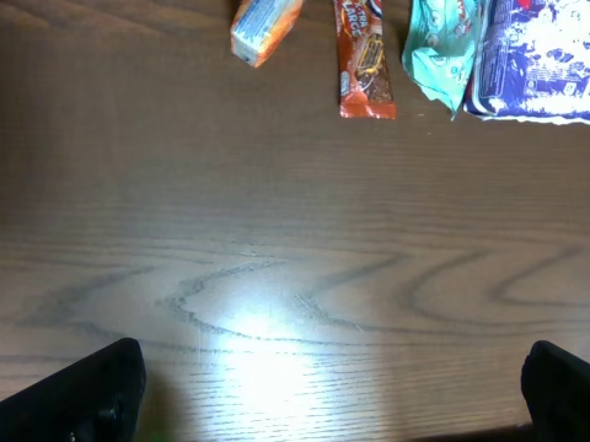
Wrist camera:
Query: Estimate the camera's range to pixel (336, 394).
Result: 377 millimetres
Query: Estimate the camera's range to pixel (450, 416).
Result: 397 millimetres
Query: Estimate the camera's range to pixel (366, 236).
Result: 355 millimetres
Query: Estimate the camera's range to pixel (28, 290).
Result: 329 millimetres
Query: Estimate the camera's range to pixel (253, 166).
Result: 334 millimetres
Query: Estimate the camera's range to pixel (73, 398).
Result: 76 millimetres
